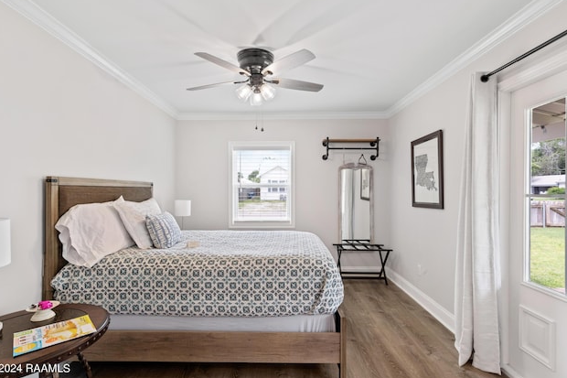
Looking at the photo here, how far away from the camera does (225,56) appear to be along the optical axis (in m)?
2.63

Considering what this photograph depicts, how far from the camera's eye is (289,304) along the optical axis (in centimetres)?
203

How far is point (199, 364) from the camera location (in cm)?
224

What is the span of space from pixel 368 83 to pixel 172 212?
324 centimetres

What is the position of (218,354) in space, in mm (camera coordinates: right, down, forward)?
(-460, 1163, 2019)

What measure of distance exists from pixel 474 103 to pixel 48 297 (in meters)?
3.44

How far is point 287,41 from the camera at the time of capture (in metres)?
2.35

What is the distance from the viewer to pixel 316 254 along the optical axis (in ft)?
7.27

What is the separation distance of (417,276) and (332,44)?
9.25 ft

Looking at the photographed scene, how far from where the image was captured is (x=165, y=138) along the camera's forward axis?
4087 mm

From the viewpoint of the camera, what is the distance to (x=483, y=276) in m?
2.14

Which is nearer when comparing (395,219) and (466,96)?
(466,96)

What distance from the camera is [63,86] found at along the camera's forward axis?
2230mm

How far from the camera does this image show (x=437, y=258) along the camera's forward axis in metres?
3.09

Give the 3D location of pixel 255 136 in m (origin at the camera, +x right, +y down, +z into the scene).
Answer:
(-0.44, -0.82, 4.53)

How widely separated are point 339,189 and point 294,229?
0.93 m

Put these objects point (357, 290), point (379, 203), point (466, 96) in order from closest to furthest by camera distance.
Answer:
point (466, 96) → point (357, 290) → point (379, 203)

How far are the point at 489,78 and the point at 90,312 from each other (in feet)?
10.2

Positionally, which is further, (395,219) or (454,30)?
(395,219)

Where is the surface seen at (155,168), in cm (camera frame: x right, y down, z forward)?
(-169, -27, 381)

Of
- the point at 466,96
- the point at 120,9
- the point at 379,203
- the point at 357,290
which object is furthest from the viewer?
the point at 379,203

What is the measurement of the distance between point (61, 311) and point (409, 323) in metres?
2.91
